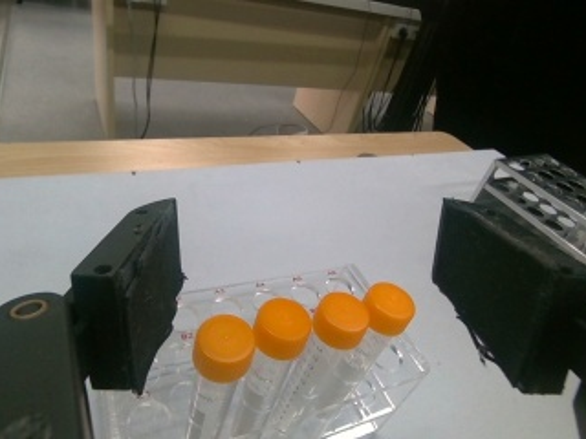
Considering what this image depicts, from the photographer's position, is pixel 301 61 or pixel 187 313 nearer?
pixel 187 313

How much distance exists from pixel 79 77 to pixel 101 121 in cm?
53.1

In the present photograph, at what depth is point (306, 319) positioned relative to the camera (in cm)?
14.9

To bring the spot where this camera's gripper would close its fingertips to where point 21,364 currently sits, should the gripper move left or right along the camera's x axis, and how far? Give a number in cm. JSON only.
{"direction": "left", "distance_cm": 3.9}

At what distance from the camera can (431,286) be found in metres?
0.377

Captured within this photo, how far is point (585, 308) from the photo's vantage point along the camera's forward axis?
7.2 cm

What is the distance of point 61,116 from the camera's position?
1743 millimetres

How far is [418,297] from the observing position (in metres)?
0.360

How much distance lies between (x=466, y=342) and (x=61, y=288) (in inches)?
12.34

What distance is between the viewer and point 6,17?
2564mm

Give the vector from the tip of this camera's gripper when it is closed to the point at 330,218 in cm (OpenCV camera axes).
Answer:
(3.6, -0.3, 30.8)

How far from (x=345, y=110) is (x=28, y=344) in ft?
6.478

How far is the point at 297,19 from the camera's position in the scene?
1533 millimetres

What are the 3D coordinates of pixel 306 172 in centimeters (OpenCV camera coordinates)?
(1.6, -5.6, 48.3)

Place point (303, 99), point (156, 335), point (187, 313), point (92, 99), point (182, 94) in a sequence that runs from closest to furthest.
point (156, 335)
point (187, 313)
point (92, 99)
point (182, 94)
point (303, 99)

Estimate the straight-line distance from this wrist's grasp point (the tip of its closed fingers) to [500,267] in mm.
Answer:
49

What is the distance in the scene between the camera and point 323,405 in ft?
0.622

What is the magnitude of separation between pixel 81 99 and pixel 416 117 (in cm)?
158.5

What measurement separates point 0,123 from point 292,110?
1478 millimetres

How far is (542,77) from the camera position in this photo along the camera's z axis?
119.0cm

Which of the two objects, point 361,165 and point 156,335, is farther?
point 361,165

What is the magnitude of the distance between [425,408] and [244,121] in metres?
1.969

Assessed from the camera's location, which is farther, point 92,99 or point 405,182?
point 92,99

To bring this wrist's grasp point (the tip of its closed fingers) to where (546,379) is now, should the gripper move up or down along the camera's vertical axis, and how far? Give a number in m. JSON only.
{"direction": "down", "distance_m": 0.028}

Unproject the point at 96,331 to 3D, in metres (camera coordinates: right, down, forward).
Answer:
(-0.035, 0.020, 0.068)

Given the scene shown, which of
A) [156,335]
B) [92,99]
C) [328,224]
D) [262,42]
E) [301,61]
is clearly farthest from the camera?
[92,99]

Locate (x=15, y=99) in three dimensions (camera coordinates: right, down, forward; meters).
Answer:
(-1.294, -0.560, 1.760)
